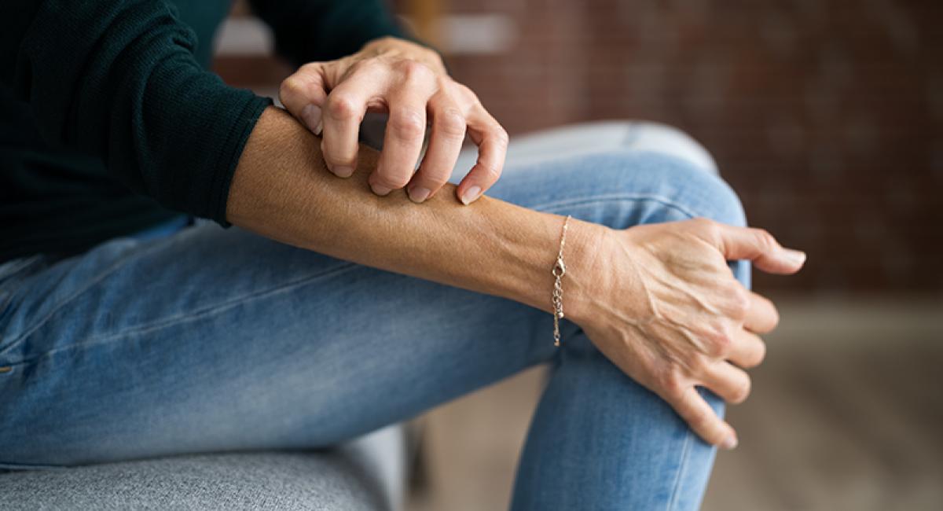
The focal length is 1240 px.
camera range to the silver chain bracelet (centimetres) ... 69.0
